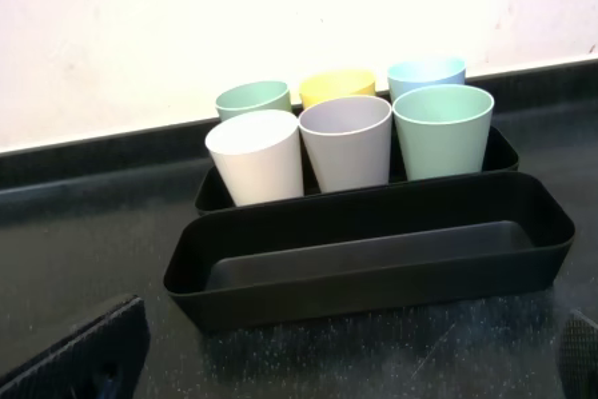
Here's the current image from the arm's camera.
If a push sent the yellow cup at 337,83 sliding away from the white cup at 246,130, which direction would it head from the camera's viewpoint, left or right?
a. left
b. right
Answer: b
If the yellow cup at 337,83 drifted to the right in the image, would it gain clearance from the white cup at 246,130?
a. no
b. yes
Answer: b
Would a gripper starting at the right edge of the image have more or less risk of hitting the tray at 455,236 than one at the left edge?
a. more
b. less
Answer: a
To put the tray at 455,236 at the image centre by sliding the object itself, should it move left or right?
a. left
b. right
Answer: a
